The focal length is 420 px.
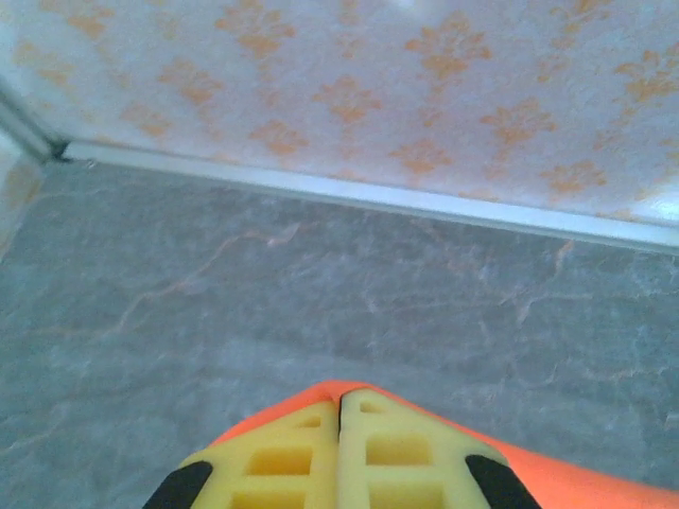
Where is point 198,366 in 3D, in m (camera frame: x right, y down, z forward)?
(-0.120, 0.098, 0.369)

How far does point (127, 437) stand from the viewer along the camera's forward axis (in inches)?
13.70

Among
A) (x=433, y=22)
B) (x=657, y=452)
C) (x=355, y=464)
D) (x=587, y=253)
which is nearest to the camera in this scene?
(x=355, y=464)

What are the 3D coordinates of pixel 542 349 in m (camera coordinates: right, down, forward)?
(0.184, 0.083, 0.366)

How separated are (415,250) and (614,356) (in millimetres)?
196

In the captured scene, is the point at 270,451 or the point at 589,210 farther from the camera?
the point at 589,210

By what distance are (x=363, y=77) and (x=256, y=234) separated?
0.180 metres

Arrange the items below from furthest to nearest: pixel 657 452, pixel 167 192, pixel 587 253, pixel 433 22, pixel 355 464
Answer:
pixel 167 192
pixel 587 253
pixel 657 452
pixel 433 22
pixel 355 464

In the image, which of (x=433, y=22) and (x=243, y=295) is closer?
(x=433, y=22)

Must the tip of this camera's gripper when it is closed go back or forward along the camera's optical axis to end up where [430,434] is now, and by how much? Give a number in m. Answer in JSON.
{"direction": "back", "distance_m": 0.023}

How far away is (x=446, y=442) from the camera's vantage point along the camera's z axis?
0.067m

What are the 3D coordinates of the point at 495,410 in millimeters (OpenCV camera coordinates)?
(136, 130, 348)

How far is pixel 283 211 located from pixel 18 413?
29.5 centimetres

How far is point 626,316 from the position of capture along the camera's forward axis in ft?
1.231

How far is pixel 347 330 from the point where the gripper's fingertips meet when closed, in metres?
0.286

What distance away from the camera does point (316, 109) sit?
1.213 ft

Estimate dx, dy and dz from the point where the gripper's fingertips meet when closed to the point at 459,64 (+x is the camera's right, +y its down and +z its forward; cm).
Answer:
(8.9, -17.3, 20.6)

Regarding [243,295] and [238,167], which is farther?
[238,167]

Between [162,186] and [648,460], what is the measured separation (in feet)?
1.665

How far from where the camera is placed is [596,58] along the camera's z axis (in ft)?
0.905

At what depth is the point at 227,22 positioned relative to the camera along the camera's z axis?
30.3 cm

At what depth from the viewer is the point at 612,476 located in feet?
1.070

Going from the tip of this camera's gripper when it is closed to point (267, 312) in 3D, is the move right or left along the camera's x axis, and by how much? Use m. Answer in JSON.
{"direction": "left", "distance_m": 0.063}

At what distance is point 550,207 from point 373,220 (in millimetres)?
180

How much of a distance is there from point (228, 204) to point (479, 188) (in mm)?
259

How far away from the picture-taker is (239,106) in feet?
1.260

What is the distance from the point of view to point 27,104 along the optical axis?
43.9 cm
